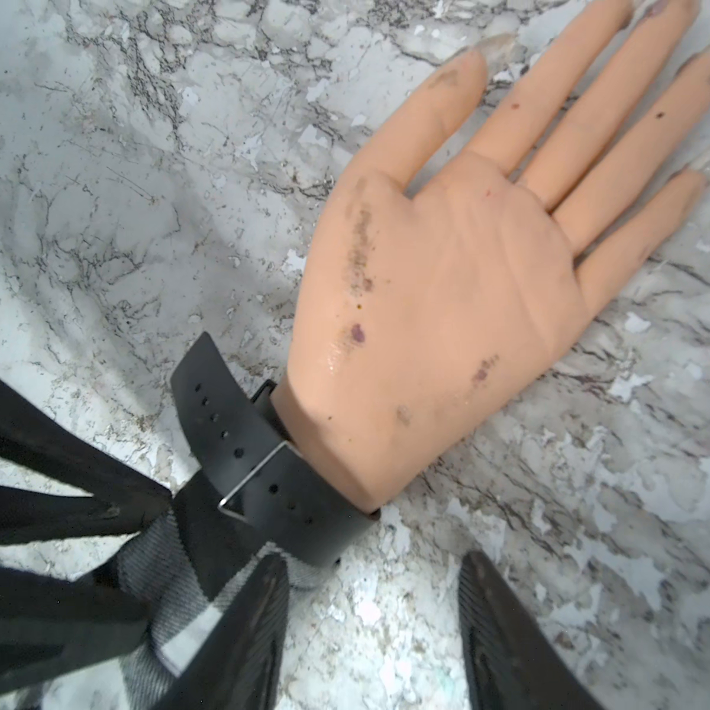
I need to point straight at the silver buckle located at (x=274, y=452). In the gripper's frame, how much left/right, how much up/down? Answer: Left: 2.3 cm and up: 2.1 cm.
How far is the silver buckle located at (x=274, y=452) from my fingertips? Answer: 3.6 cm.
